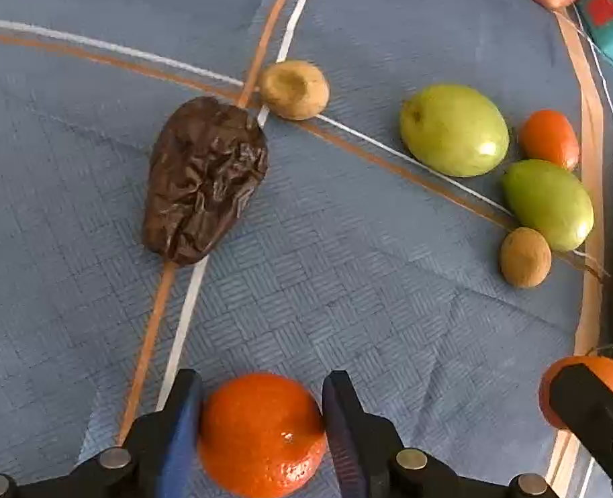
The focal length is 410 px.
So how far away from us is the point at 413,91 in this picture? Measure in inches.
7.1
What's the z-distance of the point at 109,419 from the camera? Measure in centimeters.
11.5
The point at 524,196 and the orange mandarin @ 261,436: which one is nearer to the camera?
orange mandarin @ 261,436
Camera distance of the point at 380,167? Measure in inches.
6.5
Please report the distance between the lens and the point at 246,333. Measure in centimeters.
13.5
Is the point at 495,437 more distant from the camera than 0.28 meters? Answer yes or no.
no
